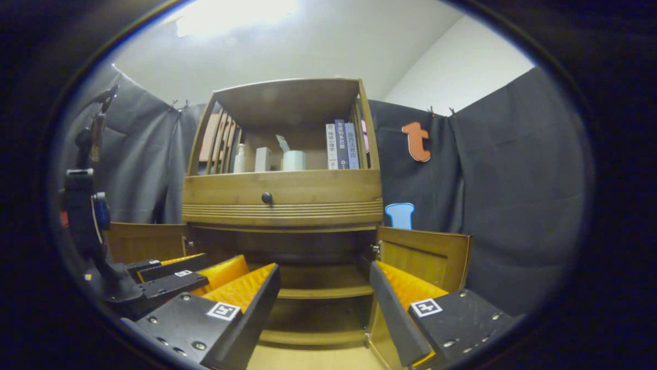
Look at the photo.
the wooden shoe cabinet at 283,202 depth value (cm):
36
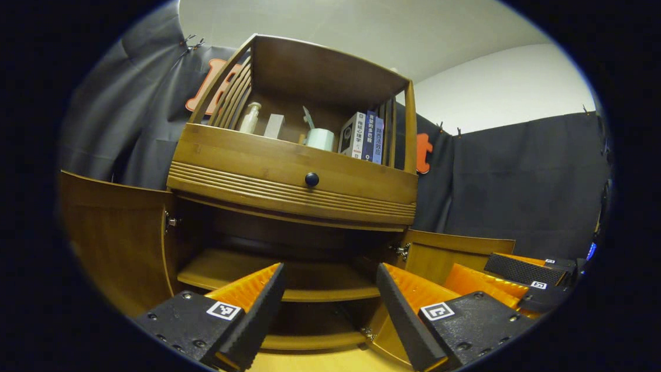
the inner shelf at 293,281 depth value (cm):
42
